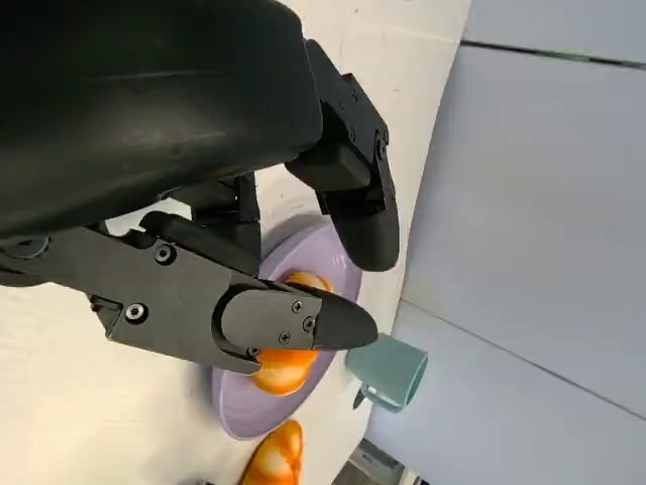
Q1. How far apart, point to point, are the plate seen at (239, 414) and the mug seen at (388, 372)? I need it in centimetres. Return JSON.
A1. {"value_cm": 25.4}

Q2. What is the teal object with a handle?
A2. It is a mug.

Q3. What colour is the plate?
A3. The plate is light purple.

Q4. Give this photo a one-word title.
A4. Gripper

